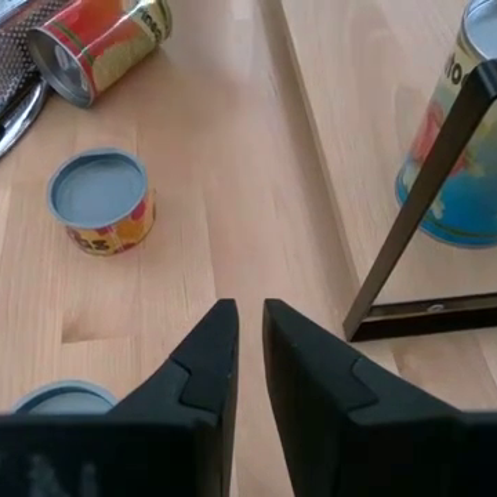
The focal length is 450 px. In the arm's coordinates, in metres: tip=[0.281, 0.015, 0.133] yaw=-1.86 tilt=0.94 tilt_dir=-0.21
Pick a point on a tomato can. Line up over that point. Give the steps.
Tomato can: at (98, 185)
Where the gripper would land: (262, 441)
Offset right in the image ≈ -0.097 m
Offset up in the image ≈ 0.151 m
Image right, in the arm's axes = (cos(yaw), sin(yaw)) = (cos(-1.86), sin(-1.86)) = (-0.285, -0.958)
Image up, in the arm's axes = (-sin(yaw), cos(yaw)) = (0.958, -0.285)
Move = offset right × image right + offset up × image up = -0.097 × (-0.285, -0.958) + 0.151 × (0.958, -0.285) = (0.172, 0.050) m
New position = tip + move = (0.281, 0.015) + (0.172, 0.050) = (0.453, 0.065) m
Length of the move = √(0.172² + 0.050²) = 0.179 m
Lined up before moving (within 0.02 m)? 0.179 ≥ 0.02, so no
